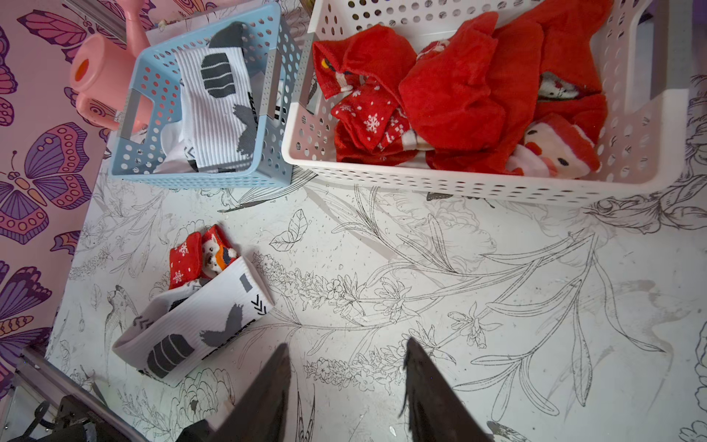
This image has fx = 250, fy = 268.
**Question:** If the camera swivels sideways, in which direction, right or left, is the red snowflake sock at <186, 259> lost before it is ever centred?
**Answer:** right

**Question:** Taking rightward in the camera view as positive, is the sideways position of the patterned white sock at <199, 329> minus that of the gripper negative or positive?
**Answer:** negative

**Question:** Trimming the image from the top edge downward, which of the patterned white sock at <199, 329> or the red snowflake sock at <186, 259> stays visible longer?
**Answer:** the patterned white sock

